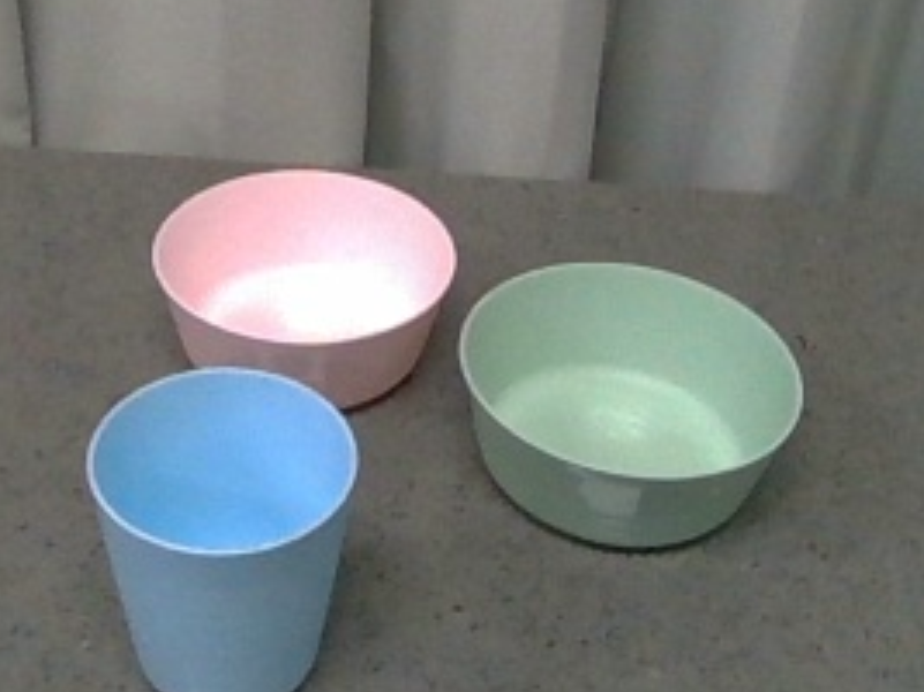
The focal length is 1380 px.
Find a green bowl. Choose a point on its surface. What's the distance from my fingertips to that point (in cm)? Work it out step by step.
Where the fingertips would meet: at (372, 478), depth: about 10.0 cm
Green bowl: at (635, 396), depth: about 53.4 cm
Ahead = object depth - fingertip depth = 53.4 - 10.0 = 43.4 cm
Right of the fingertips: about 13.6 cm
Down from the fingertips: about 6.6 cm
Distance = sqrt(ahead^2 + right^2 + down^2) = sqrt(43.4^2 + 13.6^2 + 6.6^2) = 46.0 cm
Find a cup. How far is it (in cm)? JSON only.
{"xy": [219, 472], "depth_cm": 43.6}
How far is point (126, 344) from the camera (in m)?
0.57
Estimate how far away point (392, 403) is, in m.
0.54
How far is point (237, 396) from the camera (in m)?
0.43
